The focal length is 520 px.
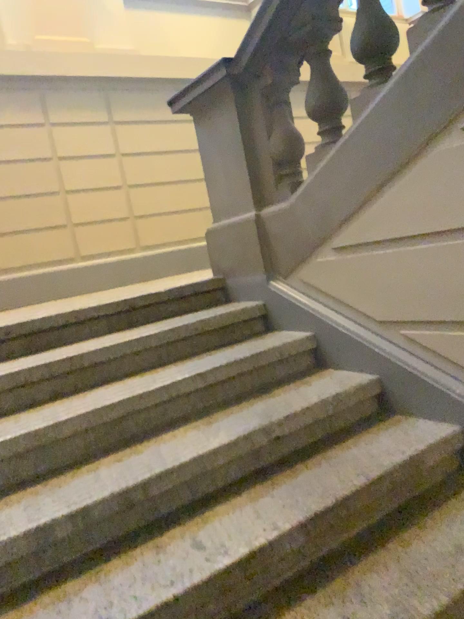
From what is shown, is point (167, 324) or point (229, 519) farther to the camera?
point (167, 324)

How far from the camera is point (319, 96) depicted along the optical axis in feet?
7.09

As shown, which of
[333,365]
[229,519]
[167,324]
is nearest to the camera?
[229,519]

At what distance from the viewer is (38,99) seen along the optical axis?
4586 mm

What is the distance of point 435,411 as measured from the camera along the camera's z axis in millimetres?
1826

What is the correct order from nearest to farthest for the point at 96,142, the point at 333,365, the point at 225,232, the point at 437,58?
the point at 437,58, the point at 333,365, the point at 225,232, the point at 96,142

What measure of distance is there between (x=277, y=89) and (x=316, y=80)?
0.83 ft

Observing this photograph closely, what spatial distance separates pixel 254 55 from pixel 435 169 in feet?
3.53

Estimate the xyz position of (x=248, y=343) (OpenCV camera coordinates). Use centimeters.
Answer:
(8, 18, 230)

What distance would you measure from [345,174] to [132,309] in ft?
3.98

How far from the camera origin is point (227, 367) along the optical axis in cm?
204

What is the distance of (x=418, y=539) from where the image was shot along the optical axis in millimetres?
1428

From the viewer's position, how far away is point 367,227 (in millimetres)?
1978

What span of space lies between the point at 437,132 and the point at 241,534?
4.40 feet

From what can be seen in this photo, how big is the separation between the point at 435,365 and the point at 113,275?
11.6 feet

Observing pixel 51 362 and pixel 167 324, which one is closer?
pixel 51 362

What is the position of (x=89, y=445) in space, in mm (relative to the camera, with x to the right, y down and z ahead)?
(-475, 477, 1739)

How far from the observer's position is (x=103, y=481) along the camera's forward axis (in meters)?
1.49

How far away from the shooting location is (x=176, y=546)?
4.43ft

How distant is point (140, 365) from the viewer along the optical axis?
2.19 meters

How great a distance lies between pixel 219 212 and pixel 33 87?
2.85 meters

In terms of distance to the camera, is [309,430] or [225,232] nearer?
[309,430]

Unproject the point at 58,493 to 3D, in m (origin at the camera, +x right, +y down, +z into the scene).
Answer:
(-0.48, 0.53, 1.45)
